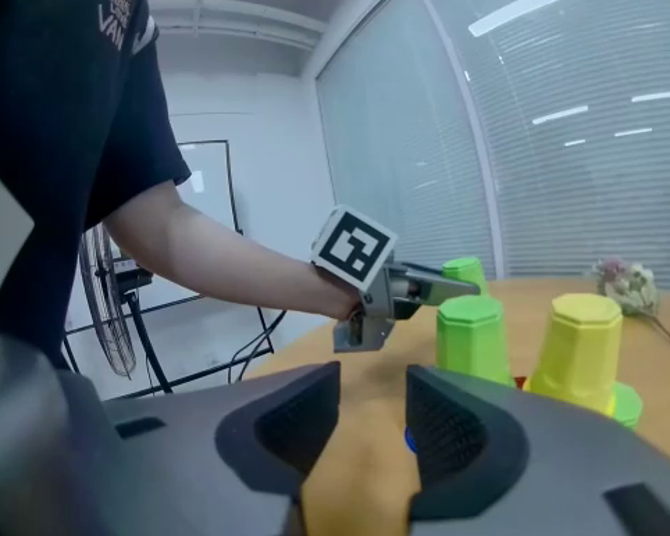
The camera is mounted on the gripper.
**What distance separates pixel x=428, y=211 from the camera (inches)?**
The depth is 34 in.

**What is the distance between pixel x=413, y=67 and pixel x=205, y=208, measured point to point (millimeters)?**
Approximately 1334 mm.

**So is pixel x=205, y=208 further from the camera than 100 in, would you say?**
nope

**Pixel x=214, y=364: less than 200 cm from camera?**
yep

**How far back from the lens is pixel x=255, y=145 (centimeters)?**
Close to 148 cm.

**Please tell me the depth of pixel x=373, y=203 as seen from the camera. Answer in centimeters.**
It's roughly 118 cm from the lens.

